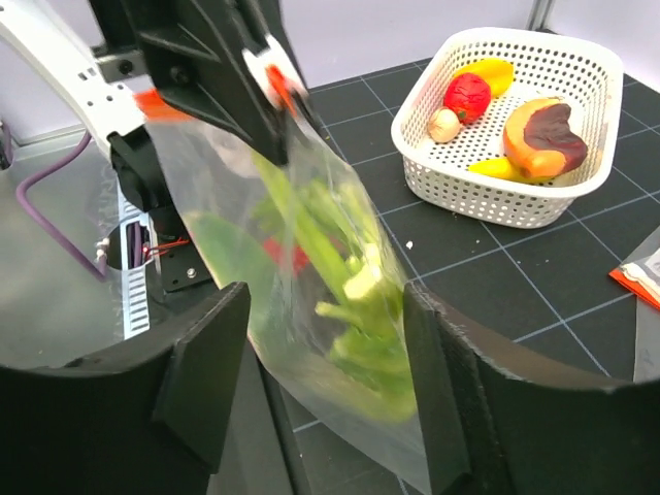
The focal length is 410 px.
Estimate depth: the surface at (385, 103).
A) 13.4 inches B) 3.5 inches C) 26.2 inches D) 6.9 inches
=> C) 26.2 inches
What distance is the surface at (341, 467) from the camera at?
A) 13.3 inches B) 27.6 inches
=> A) 13.3 inches
Estimate the camera's range to the surface at (86, 47).
A) 5.4 inches B) 9.2 inches C) 15.5 inches D) 26.3 inches
=> C) 15.5 inches
Checking: how far is the surface at (477, 356) from my camera right now?
A) 0.4 inches B) 3.3 inches C) 0.9 inches D) 1.7 inches
=> B) 3.3 inches
